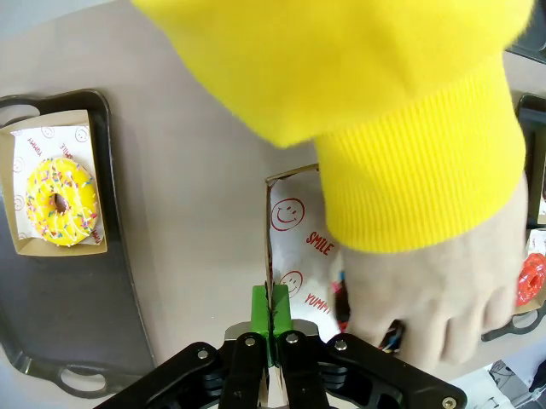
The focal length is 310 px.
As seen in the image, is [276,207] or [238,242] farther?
[238,242]

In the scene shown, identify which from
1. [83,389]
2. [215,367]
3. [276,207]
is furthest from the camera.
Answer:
[83,389]

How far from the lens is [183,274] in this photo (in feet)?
1.086

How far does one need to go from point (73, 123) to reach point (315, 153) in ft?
0.823

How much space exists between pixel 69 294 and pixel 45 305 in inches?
2.12

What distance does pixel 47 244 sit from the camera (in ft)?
0.923

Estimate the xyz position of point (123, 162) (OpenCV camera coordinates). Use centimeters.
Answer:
(-15.6, -4.8, 29.4)

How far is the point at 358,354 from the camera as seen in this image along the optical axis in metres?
0.093

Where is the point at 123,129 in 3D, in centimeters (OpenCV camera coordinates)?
(-15.4, -8.2, 28.5)

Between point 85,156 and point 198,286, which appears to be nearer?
point 85,156

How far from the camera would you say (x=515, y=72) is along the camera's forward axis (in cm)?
30.6

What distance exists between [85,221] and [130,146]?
88 mm

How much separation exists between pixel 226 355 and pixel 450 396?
0.076 m

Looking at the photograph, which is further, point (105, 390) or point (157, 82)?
point (105, 390)

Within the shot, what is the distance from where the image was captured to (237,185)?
31.2cm

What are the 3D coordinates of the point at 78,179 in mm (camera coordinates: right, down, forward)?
(-186, -28, 256)

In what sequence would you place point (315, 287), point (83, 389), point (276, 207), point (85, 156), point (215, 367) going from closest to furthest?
point (215, 367)
point (276, 207)
point (315, 287)
point (85, 156)
point (83, 389)

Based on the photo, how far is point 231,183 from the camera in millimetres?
311

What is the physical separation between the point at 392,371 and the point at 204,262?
27.1 centimetres

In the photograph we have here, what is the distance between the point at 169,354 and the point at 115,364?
0.089 m

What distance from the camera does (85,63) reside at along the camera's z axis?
262mm

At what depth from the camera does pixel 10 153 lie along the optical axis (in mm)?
254

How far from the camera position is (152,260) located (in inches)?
12.73
